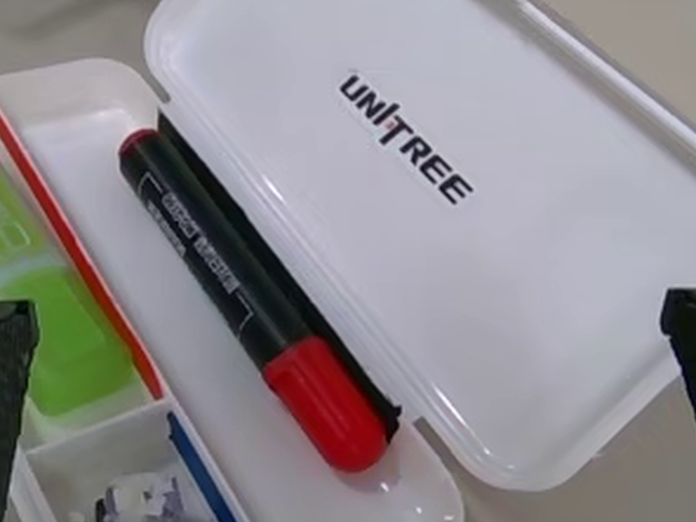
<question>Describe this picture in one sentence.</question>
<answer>An open white plastic case holds a black and red marker and some smaller items in side compartments, with dark gripper fingers at the left and right edges.</answer>
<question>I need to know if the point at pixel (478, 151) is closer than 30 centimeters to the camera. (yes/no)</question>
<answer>yes</answer>
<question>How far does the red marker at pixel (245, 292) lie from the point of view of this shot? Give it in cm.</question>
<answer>24.8</answer>
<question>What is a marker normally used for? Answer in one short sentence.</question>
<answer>It is used for writing or drawing.</answer>
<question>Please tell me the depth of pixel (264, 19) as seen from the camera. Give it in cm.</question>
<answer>30.1</answer>
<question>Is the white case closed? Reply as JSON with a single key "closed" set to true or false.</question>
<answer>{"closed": false}</answer>
